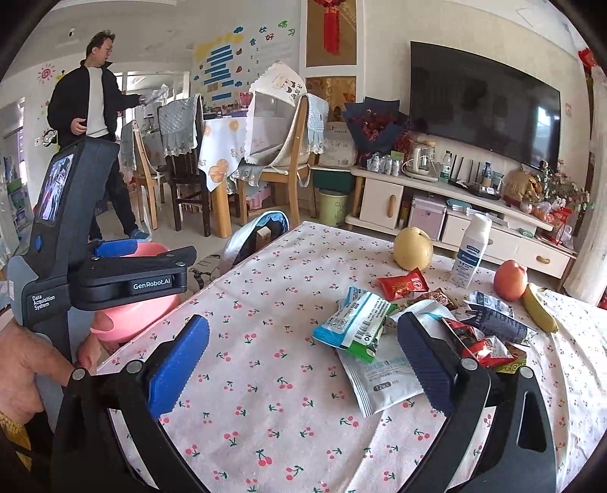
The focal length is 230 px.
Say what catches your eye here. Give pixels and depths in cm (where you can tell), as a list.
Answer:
- apple (510, 281)
- yellow pear (412, 248): 38.3 cm
- white bottle (470, 250): 33.3 cm
- blue-white-green packet (357, 322): 25.4 cm
- red packet (402, 284): 34.6 cm
- banana (539, 307)

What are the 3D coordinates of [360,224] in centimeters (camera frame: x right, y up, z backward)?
(36.1, 17.6, -149.9)

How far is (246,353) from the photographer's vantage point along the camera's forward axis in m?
0.248

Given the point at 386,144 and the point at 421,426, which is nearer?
the point at 421,426

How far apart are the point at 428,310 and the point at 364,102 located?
1566 millimetres

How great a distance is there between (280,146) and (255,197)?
0.610m

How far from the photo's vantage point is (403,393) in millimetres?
189

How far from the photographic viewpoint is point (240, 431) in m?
0.163

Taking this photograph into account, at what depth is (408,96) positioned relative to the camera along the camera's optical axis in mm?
1223

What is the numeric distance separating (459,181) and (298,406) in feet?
5.298

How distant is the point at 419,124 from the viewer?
1.253 meters

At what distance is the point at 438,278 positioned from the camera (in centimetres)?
38.9

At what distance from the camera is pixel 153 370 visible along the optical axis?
0.201 feet

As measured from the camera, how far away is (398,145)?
1359 millimetres

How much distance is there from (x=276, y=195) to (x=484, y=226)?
1.850 m

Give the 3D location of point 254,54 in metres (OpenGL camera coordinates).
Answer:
(-0.464, 1.810, -1.551)

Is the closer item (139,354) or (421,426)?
(421,426)

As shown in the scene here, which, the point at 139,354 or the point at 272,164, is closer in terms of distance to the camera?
the point at 139,354
